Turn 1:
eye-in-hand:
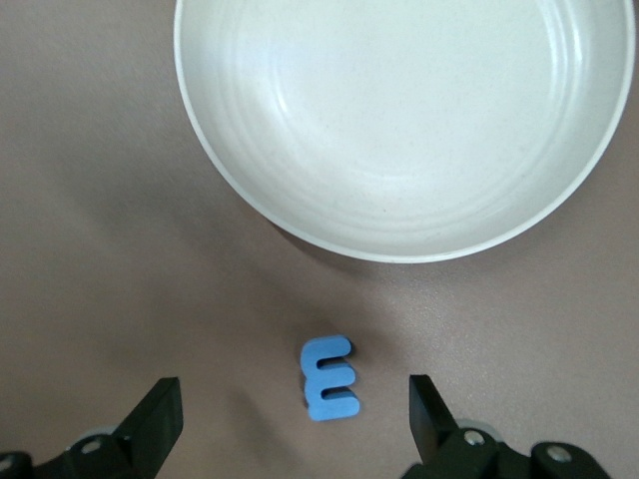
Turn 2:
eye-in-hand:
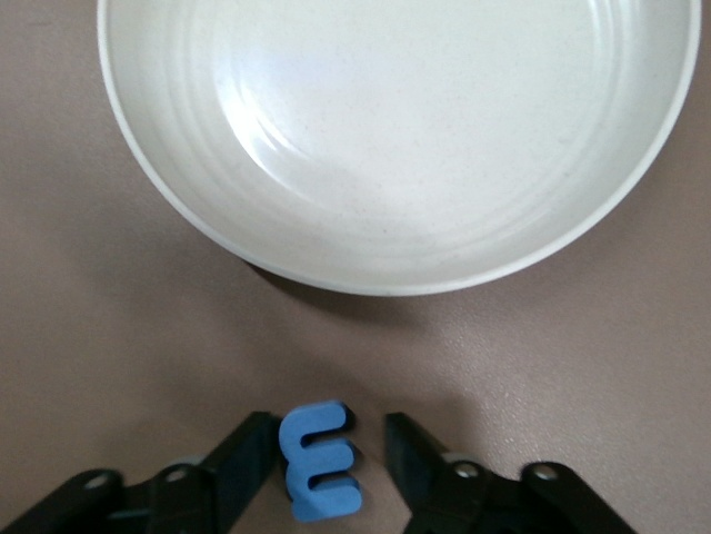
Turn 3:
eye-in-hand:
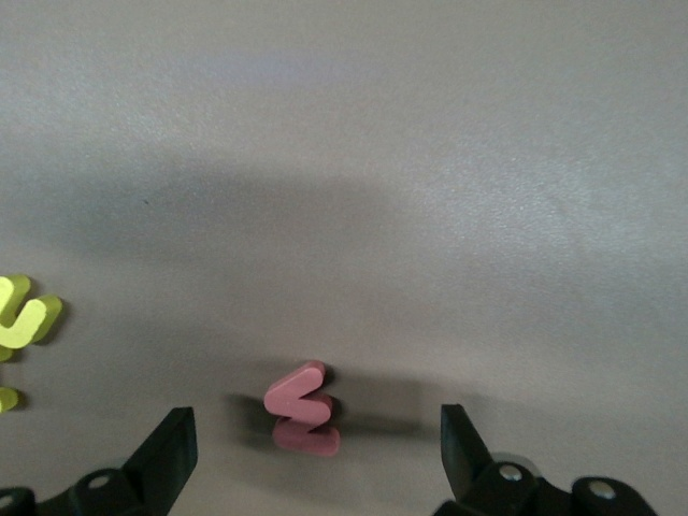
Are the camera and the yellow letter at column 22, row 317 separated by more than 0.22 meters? Nope.
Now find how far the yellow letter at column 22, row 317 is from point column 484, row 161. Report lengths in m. 0.181
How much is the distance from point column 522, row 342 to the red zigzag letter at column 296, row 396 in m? 0.088
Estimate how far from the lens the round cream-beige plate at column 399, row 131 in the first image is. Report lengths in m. 0.185
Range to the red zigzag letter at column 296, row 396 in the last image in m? 0.156
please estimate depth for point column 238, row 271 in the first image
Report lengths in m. 0.185
